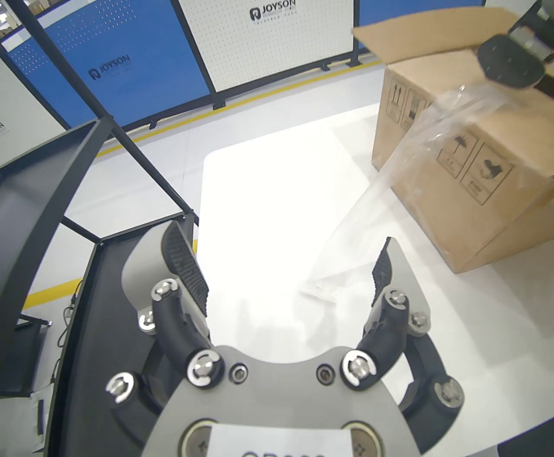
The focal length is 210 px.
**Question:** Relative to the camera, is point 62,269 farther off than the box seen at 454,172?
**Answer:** yes

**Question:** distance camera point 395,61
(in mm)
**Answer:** 252 millimeters, roughly.

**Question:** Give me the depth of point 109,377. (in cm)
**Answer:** Depth: 46.7 centimeters.

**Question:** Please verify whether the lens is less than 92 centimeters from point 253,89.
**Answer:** no

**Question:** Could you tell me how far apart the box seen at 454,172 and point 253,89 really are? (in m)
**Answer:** The distance is about 2.507 meters.

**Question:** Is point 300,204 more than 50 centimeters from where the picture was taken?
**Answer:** no

